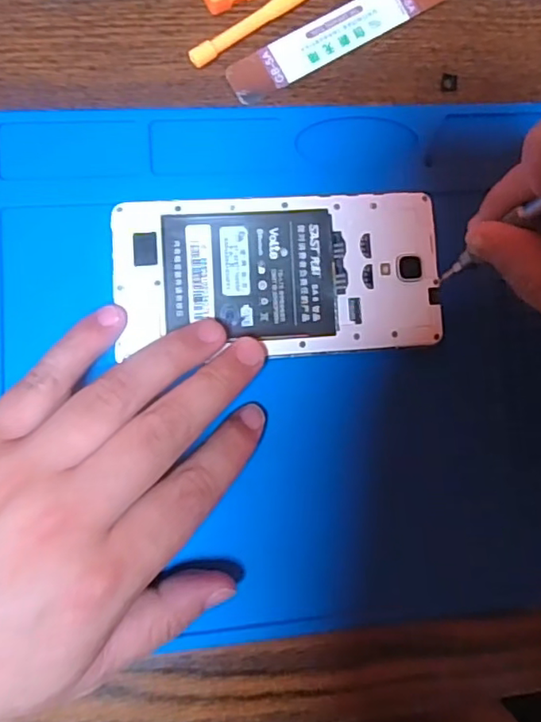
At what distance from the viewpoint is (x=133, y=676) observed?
10.55 inches

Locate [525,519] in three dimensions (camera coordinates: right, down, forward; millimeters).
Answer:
(116, 69, 279)

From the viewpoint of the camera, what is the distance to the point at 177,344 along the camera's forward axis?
234 mm

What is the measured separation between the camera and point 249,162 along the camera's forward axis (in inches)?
10.16

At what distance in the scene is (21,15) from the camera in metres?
0.247

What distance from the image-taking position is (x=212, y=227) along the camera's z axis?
0.252 m

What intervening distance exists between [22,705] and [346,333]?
175 millimetres

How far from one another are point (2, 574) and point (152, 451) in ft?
0.191

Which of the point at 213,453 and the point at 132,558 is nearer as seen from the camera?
the point at 132,558

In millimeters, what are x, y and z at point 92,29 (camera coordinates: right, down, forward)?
(-80, -150, 249)

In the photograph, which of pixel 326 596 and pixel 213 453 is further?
pixel 326 596

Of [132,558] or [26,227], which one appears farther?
[26,227]

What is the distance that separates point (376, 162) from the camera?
26.5 cm

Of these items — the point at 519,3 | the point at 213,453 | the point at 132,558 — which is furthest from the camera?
the point at 519,3

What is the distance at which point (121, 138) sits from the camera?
0.818ft

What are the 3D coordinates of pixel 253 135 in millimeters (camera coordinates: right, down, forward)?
(-8, -103, 257)

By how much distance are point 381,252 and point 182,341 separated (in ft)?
0.310

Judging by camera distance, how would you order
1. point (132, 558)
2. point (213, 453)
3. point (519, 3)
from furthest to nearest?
point (519, 3), point (213, 453), point (132, 558)

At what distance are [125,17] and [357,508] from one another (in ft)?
0.802

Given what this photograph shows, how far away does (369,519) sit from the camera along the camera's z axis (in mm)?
274

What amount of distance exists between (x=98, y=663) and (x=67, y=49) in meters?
0.248

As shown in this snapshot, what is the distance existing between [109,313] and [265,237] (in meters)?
0.073

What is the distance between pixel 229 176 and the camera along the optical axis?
258mm
